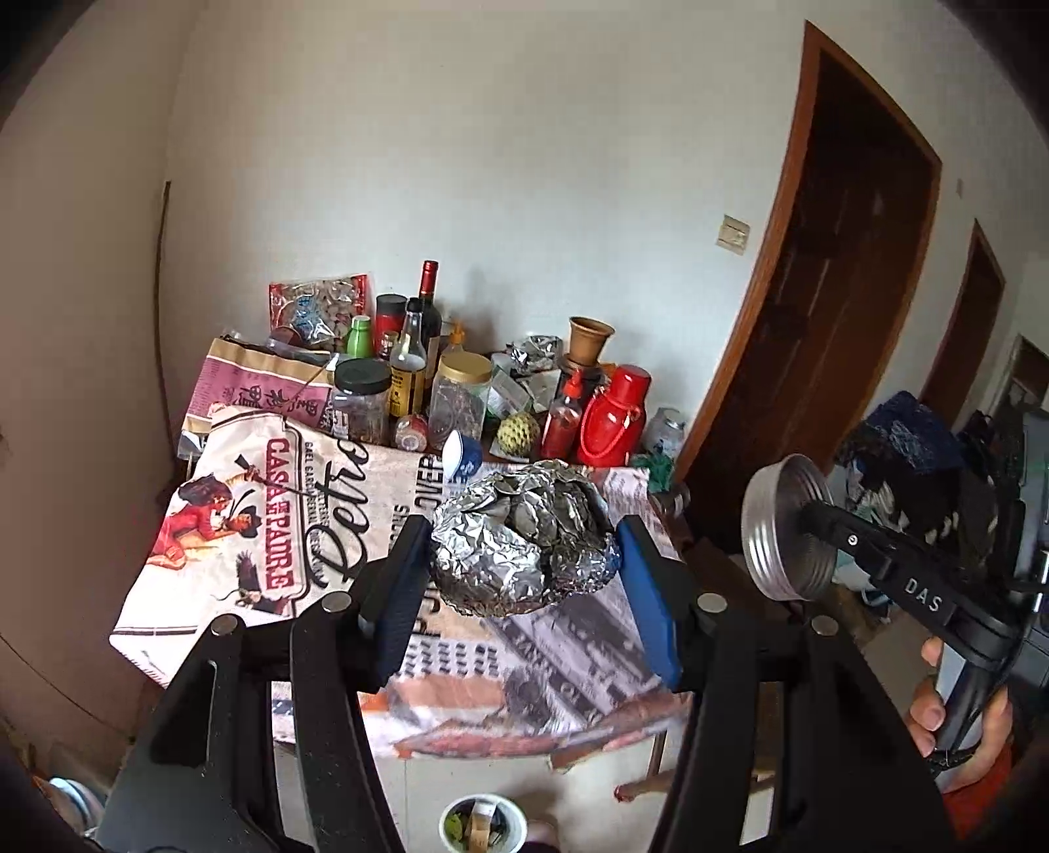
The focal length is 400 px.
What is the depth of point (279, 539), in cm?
44.0
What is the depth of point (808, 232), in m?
1.339
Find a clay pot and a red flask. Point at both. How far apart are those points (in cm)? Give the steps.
Clay pot: pixel (588, 336), depth ≈ 69.0 cm
Red flask: pixel (613, 418), depth ≈ 65.4 cm
Difference in the image plane ≈ 14.9 cm
Depth difference = 69.0 - 65.4 = 3.6 cm
Distance = √(difference in the image plane² + depth difference²) = √(14.9² + 3.6²) = 15.3 cm
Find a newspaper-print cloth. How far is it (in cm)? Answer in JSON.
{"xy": [282, 510], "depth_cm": 47.9}
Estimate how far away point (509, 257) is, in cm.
82.3
